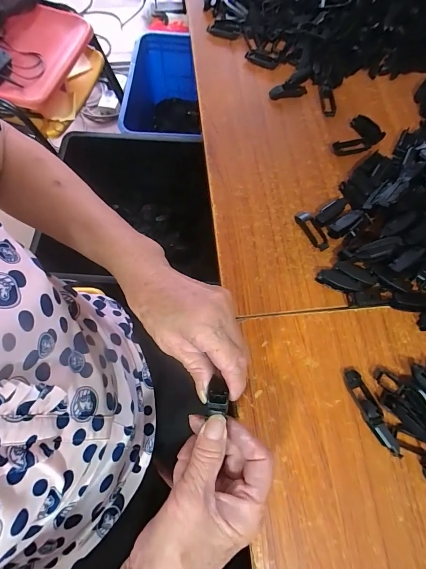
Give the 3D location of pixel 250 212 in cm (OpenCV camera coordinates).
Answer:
(5.0, -9.4, 41.0)

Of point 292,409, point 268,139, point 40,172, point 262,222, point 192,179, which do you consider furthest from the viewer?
point 192,179

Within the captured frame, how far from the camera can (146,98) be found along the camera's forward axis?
1.172m

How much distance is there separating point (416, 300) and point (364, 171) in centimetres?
18.2

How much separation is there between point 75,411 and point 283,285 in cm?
25.2

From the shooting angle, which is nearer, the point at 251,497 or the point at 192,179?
the point at 251,497

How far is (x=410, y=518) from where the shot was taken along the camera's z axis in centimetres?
29.3

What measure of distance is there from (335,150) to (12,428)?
48.1 cm

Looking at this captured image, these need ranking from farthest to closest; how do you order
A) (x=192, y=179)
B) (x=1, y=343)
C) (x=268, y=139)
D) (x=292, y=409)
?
(x=192, y=179), (x=268, y=139), (x=292, y=409), (x=1, y=343)

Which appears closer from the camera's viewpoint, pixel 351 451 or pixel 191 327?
pixel 191 327

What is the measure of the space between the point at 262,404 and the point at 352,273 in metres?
0.182

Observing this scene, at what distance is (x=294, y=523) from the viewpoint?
29.3 centimetres

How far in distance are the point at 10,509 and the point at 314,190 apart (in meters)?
0.448

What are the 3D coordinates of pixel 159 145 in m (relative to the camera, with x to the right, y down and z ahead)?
(-0.141, -0.365, 0.822)

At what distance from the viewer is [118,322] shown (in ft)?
1.377

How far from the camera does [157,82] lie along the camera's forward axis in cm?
111.4

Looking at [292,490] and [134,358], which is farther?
[134,358]

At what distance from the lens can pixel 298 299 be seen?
36.6 cm

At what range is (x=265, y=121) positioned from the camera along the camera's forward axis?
0.467 m

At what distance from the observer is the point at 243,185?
421 millimetres

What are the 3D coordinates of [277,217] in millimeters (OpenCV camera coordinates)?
(83, -86, 406)

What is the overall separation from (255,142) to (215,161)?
0.069m

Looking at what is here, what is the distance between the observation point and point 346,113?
18.37 inches
